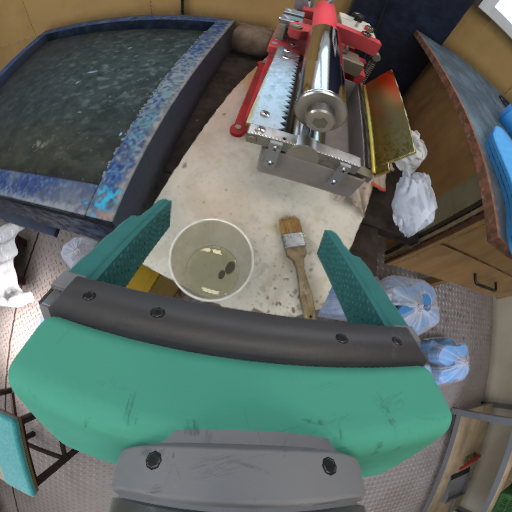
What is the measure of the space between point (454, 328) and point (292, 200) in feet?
4.82

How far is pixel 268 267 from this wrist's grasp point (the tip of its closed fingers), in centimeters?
20.5

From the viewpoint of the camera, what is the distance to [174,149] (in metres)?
0.46

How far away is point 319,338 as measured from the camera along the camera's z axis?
0.245 ft

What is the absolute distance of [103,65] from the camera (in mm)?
440

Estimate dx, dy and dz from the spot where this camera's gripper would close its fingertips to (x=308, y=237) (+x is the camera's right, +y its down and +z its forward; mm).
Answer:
(98, -8, 225)

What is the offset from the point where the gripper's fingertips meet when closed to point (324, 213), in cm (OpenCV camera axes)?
(13.4, -5.5, 24.3)

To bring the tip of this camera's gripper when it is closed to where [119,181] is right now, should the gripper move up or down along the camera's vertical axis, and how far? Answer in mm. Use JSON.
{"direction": "up", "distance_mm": 85}

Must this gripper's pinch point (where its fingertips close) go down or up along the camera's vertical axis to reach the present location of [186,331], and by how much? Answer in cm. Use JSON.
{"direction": "down", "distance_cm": 4.5}

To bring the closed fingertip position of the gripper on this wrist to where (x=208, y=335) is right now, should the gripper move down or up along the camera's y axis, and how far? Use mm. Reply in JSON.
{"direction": "down", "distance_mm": 46}

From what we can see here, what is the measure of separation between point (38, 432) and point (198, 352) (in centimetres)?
148.1

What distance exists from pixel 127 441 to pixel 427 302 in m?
1.20

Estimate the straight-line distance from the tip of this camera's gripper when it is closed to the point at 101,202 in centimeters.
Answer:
24.3

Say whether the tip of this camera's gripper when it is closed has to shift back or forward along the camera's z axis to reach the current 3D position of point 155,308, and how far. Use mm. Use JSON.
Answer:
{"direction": "back", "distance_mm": 136}

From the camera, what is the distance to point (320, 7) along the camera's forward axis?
0.889 ft

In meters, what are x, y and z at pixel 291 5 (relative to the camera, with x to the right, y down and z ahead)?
(0.100, -0.705, 0.456)

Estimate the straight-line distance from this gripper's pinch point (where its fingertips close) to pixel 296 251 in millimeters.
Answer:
216

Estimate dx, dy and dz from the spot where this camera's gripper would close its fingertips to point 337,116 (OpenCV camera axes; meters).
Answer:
(0.080, -0.100, -0.013)

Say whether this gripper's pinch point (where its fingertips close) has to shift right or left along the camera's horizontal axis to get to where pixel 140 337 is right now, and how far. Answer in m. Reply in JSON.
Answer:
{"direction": "left", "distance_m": 0.024}

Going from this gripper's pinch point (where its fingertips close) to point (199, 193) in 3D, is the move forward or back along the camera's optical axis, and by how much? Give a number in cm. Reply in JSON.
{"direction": "forward", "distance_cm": 21.6}
